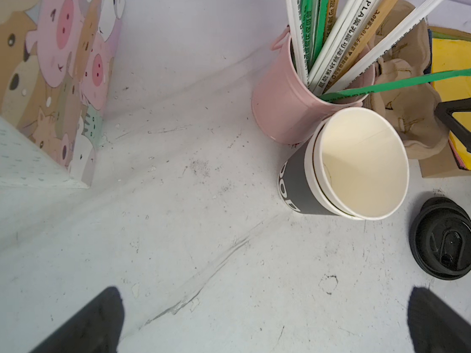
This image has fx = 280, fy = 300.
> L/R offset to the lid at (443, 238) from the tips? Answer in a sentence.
Lining my fingers up with the lid at (443, 238) takes a sideways move of 0.221m to the right.
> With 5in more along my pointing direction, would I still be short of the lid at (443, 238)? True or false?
true
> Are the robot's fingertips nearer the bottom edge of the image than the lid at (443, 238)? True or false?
True.
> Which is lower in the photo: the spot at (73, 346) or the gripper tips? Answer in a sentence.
The spot at (73, 346) is lower in the photo.
